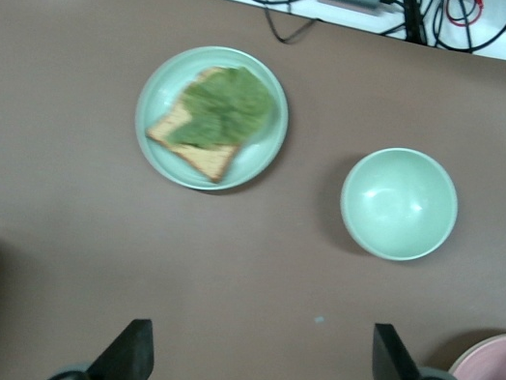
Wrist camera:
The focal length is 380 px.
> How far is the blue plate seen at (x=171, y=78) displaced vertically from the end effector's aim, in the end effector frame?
0.198 m up.
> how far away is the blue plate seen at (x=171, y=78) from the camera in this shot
0.508 m.
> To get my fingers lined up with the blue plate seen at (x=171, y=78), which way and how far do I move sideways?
0.148 m to the left.
